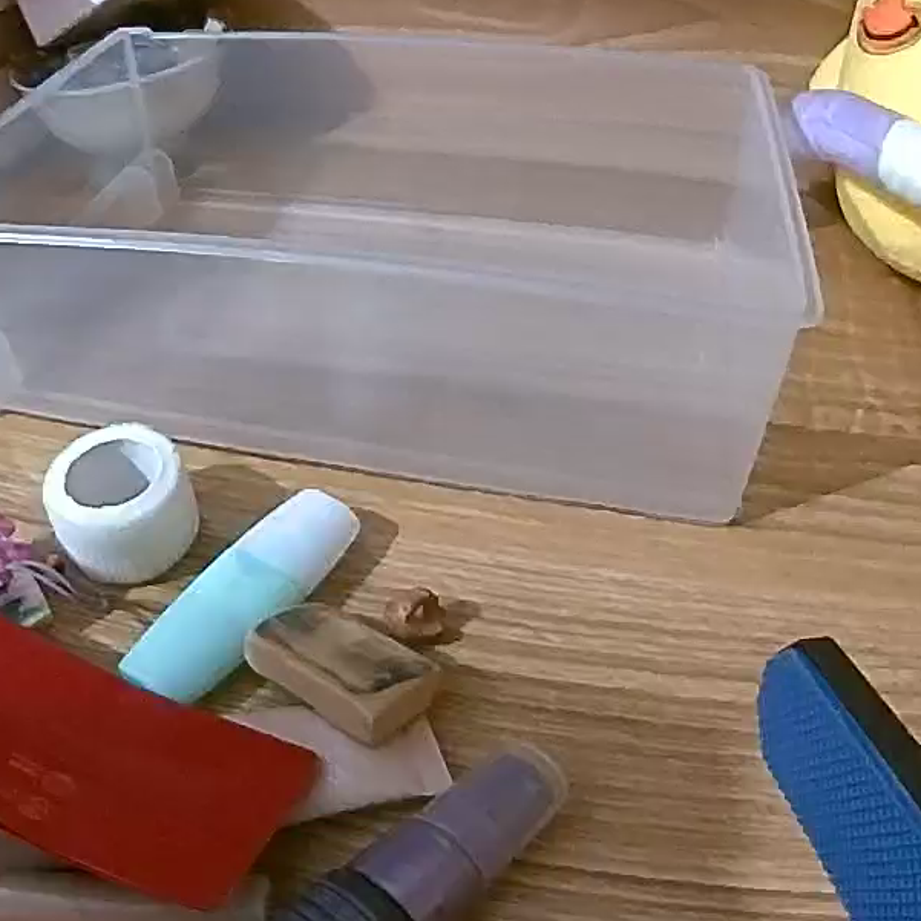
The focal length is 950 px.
To slide the white tape roll to the nearest side edge of the photo, which way should it move, left or right?
Options: left | right
-> left
Which half of a mirrored copy of this photo contains the white tape roll, right or left?
Options: right | left
-> right
